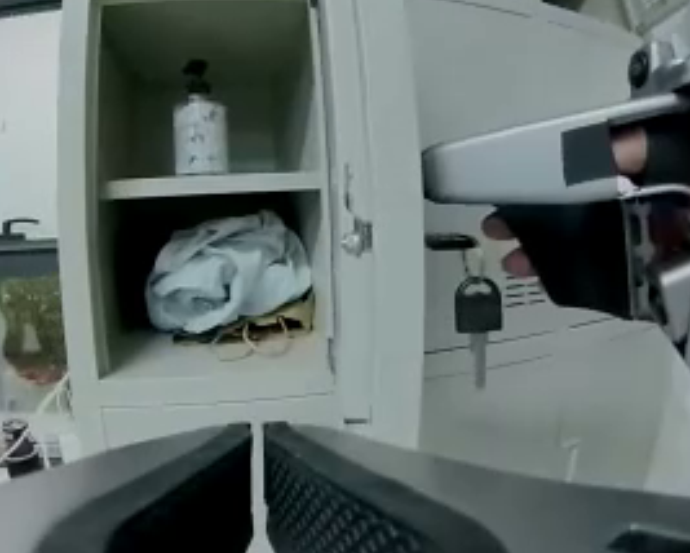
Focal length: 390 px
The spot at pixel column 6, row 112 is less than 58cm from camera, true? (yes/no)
No
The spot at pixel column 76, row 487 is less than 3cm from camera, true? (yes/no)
No
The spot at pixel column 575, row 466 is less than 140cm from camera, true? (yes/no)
Yes
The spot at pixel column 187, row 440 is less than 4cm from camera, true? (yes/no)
No
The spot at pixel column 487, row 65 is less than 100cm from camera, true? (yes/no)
Yes
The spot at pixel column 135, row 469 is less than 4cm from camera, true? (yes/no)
No
